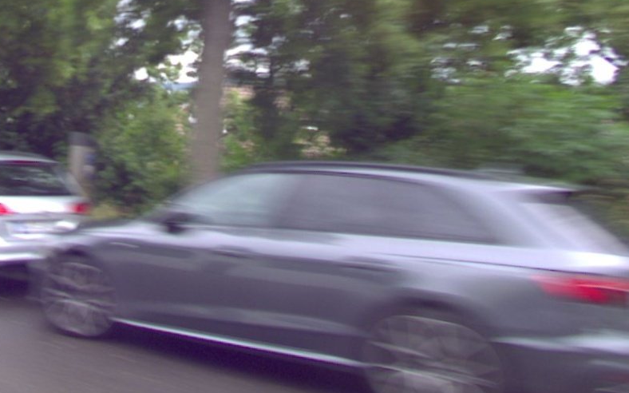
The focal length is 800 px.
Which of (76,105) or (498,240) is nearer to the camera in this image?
(498,240)

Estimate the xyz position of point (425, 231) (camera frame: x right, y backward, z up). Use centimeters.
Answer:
(61, -491, -19)

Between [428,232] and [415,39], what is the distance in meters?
7.85

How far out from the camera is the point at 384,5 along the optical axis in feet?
43.1

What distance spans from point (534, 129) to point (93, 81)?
9395 millimetres

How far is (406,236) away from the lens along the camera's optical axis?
192 inches

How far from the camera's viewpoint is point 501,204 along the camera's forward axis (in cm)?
467

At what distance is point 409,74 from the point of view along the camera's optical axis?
16.1 metres

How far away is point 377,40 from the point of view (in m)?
13.5

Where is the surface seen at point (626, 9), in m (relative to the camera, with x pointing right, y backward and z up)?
(4.61, -13.34, 2.81)

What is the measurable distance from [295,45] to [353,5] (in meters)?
1.15

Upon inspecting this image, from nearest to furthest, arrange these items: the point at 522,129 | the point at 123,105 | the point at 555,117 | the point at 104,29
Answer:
the point at 104,29
the point at 522,129
the point at 555,117
the point at 123,105

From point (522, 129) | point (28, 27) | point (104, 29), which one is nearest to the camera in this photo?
point (104, 29)

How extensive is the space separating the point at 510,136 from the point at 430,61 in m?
2.27

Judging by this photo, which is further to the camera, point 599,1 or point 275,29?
point 275,29

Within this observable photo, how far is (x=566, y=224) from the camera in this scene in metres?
4.55

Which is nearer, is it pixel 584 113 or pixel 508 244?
pixel 508 244

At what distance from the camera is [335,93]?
14.4 metres

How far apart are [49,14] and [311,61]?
6345mm

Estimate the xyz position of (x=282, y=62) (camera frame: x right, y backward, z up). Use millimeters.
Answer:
(-539, -13115, 2115)

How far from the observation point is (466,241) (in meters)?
4.65

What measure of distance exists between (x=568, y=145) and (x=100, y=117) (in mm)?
10237

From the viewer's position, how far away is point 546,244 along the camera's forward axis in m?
4.50
